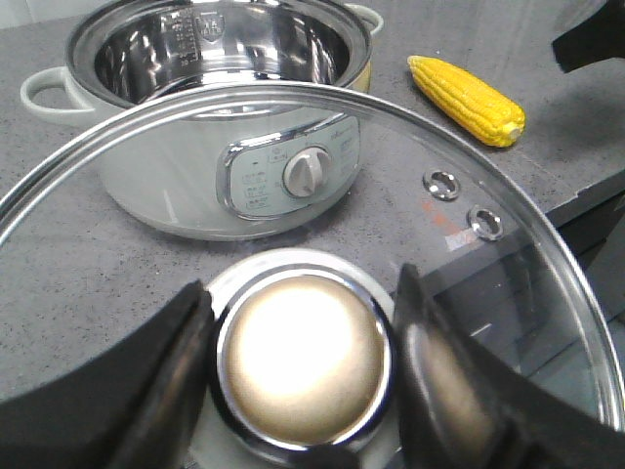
<question>How far is the point at [559, 45] to the point at [264, 274]?
A) 43.3 centimeters
B) 60.9 centimeters
C) 120.5 centimeters
D) 85.7 centimeters</question>
<answer>A</answer>
<question>Report the depth value at the point at [283, 360].
A) 90.4 centimeters
B) 10.6 centimeters
C) 44.2 centimeters
D) 21.6 centimeters</question>
<answer>B</answer>
<question>Depth of the point at [219, 44] from the viewer?
A) 79.2 centimeters
B) 30.5 centimeters
C) 127.4 centimeters
D) 49.2 centimeters</question>
<answer>D</answer>
<question>What's the straight distance from the point at [574, 64] over to the point at [283, 360]?
A) 68.6 centimeters
B) 28.5 centimeters
C) 44.2 centimeters</question>
<answer>C</answer>
<question>ok so the point at [574, 64] and the point at [552, 258], which one is further away from the camera in this shot
A) the point at [574, 64]
B) the point at [552, 258]</question>
<answer>A</answer>
<question>Can you tell me whether the point at [368, 52] or the point at [559, 45] is closer to the camera?
A) the point at [368, 52]
B) the point at [559, 45]</question>
<answer>A</answer>
